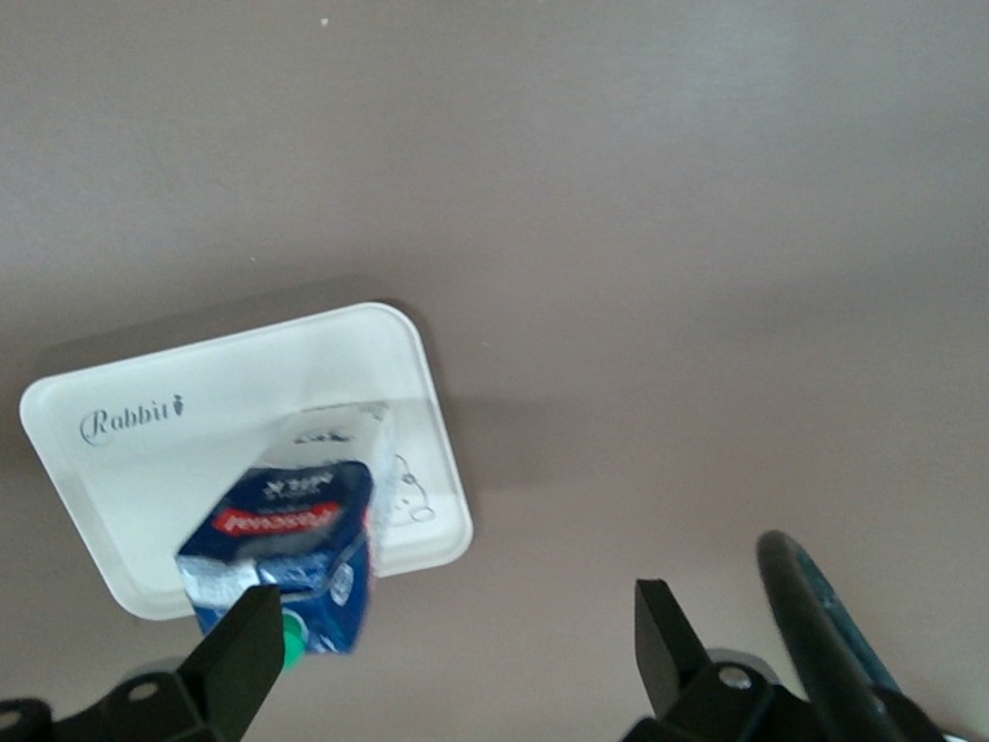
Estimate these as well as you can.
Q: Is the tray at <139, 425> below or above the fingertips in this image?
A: Above
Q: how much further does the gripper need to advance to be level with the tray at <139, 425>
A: 283 millimetres
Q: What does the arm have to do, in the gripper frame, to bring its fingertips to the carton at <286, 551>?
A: Left 87 millimetres; down 36 millimetres; forward 111 millimetres
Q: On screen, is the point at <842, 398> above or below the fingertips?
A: Above
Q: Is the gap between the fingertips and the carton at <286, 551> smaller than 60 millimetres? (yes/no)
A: No
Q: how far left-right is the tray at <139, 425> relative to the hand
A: Left 255 millimetres
